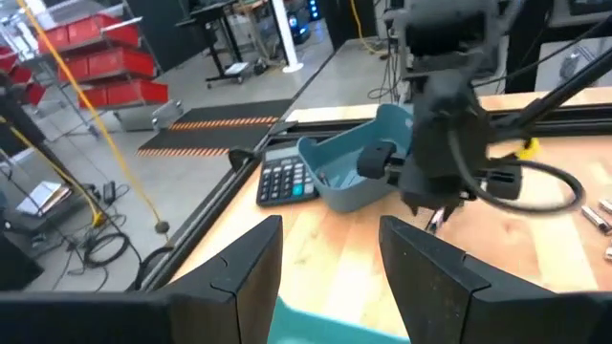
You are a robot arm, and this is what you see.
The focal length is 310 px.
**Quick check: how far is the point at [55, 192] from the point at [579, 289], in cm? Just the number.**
308.3

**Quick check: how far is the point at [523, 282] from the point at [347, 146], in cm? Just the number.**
52.7

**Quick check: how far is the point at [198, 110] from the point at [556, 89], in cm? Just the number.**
377.3

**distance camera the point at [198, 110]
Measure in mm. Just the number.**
3774

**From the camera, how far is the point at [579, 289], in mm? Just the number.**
321

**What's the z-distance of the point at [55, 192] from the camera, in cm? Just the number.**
240.8

